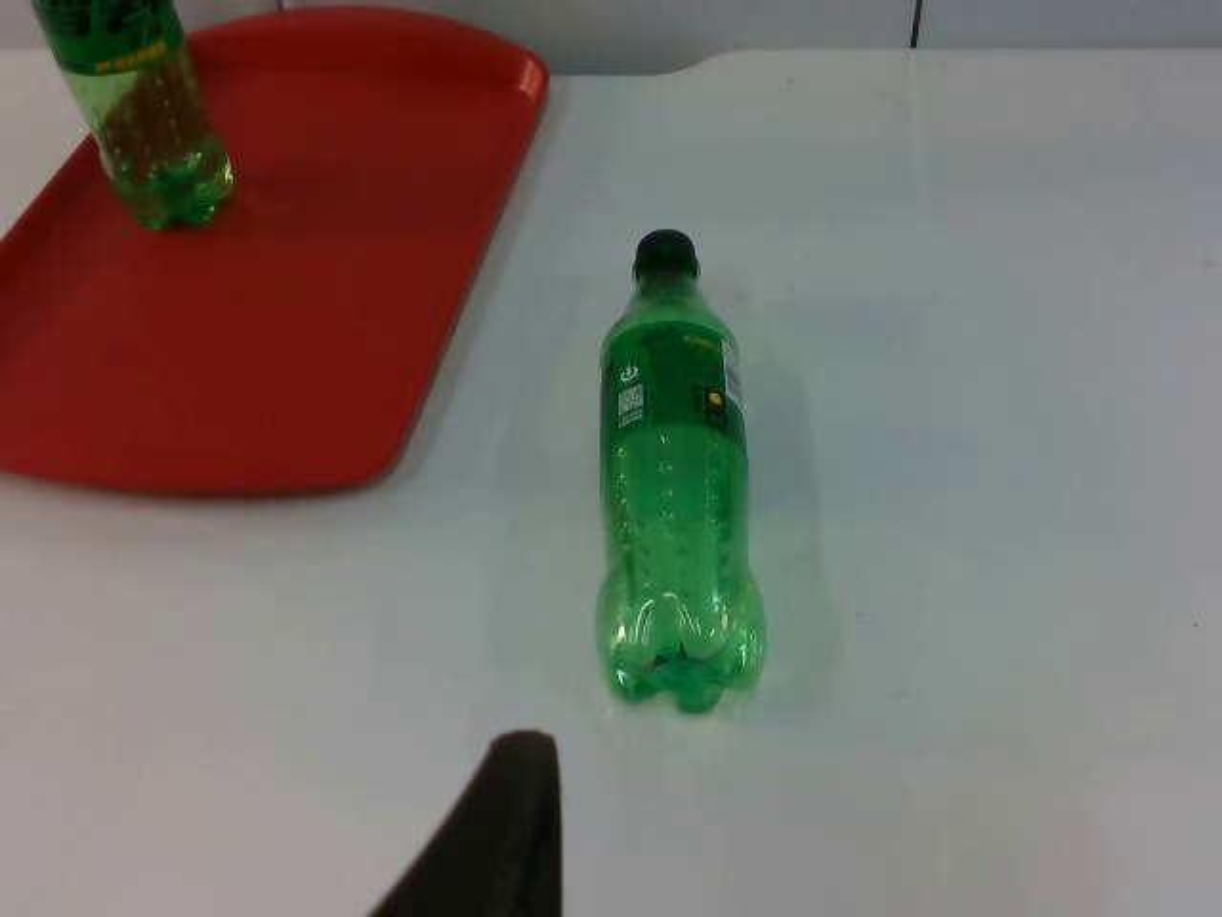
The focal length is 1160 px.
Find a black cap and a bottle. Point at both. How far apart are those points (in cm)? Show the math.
Black cap: pixel (663, 249), depth: about 54.8 cm
Bottle: pixel (680, 610), depth: about 41.8 cm
Gap across the image: about 15.7 cm
Depth gap = 54.8 - 41.8 = 13.0 cm
Straight-line distance = sqrt(gap across the image^2 + depth gap^2) = sqrt(15.7^2 + 13.0^2) = 20.4 cm
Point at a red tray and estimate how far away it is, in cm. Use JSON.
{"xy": [256, 352], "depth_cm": 57.7}
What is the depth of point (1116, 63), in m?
0.693
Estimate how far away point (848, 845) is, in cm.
40.0
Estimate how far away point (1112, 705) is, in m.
0.426
